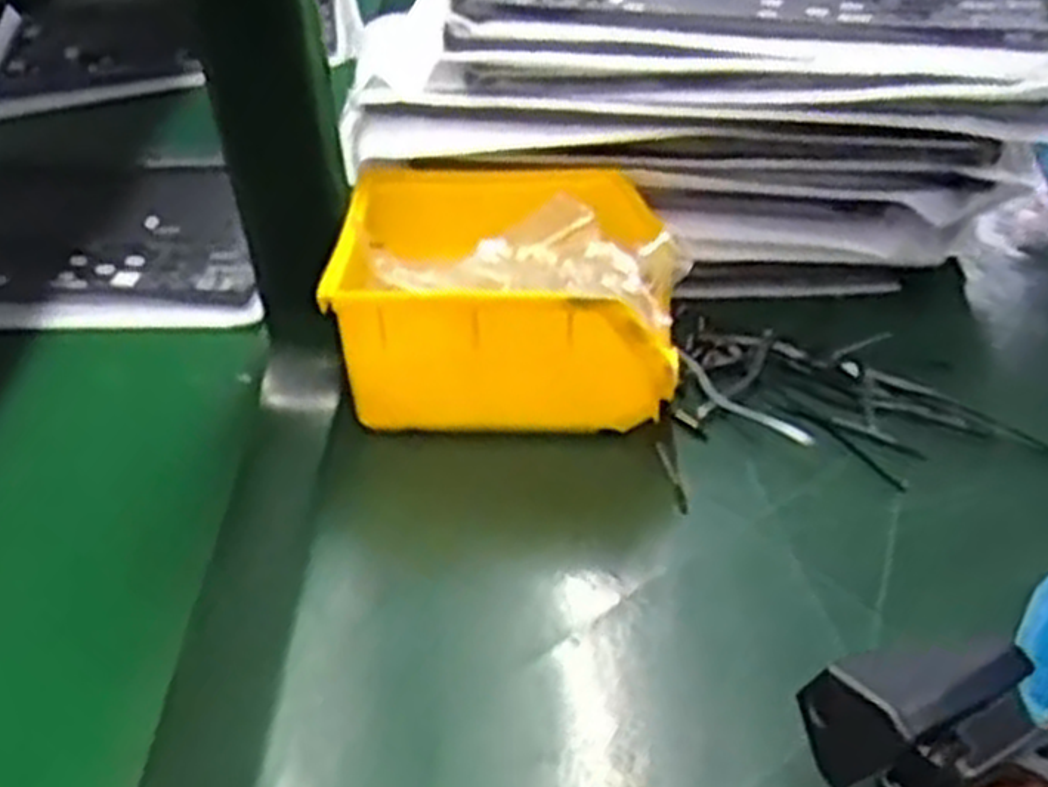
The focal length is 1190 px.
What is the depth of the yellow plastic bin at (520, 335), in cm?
51.1
